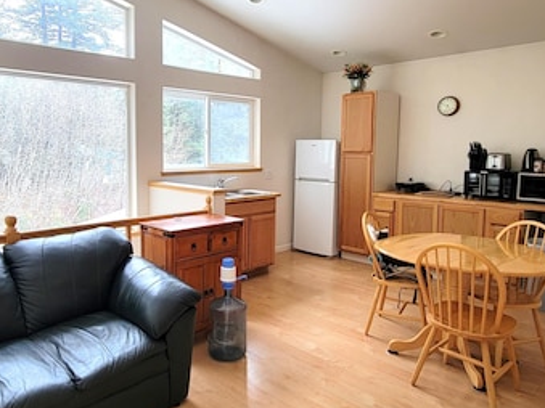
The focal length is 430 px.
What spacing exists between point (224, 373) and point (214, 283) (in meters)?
0.74

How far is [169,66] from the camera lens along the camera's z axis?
4.42m

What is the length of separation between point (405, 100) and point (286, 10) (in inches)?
79.0

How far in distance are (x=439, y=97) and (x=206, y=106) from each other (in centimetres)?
277

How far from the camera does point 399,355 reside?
10.4ft

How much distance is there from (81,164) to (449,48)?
4176 mm

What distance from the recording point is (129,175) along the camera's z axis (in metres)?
4.23

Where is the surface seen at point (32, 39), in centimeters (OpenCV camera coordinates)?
(-207, -142, 343)

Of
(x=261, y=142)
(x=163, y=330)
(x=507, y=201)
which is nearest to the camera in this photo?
(x=163, y=330)

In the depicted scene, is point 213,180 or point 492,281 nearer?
point 492,281

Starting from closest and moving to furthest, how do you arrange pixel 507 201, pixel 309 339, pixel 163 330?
pixel 163 330, pixel 309 339, pixel 507 201

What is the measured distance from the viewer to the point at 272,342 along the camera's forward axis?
3.23 m

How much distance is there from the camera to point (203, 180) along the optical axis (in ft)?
16.0

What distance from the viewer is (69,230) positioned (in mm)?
2786

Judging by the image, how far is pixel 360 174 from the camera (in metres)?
5.45

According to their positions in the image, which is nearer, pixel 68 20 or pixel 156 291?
pixel 156 291

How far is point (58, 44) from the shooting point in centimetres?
359

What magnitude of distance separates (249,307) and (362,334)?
989mm

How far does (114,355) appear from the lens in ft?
6.67

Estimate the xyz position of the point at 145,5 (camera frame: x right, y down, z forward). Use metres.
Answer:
(-1.30, -2.00, 4.14)

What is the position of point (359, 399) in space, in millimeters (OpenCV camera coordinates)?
(475, 1121, 2606)

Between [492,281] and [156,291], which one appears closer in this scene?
[156,291]

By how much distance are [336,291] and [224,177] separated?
5.97ft
